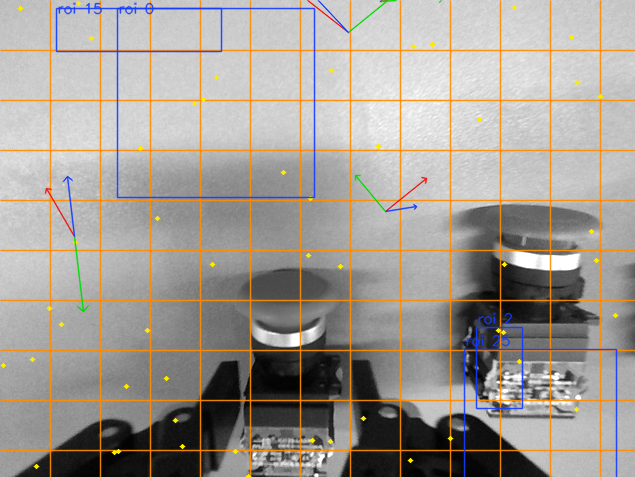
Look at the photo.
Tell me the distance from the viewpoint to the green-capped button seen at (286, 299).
~137 mm.
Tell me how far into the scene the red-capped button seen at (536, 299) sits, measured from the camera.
~135 mm.
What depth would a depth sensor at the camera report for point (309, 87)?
~146 mm.
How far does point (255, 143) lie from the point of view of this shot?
~151 mm.
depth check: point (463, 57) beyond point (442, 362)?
No.
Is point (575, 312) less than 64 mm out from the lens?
No.
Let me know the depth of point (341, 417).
~176 mm.
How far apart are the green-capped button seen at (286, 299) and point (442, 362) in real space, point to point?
~80 mm.
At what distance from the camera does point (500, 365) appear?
~139 mm.
